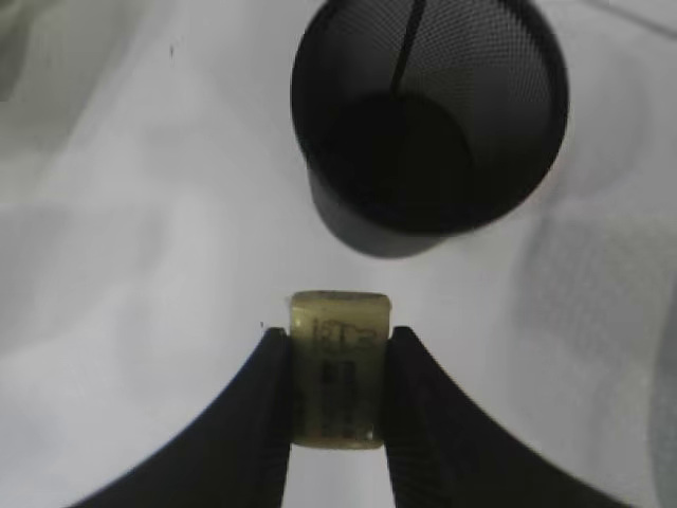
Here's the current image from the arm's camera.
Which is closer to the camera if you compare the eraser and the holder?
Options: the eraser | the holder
the eraser

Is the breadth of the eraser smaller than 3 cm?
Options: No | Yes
Yes

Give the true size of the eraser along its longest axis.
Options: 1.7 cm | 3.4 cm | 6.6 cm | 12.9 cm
3.4 cm

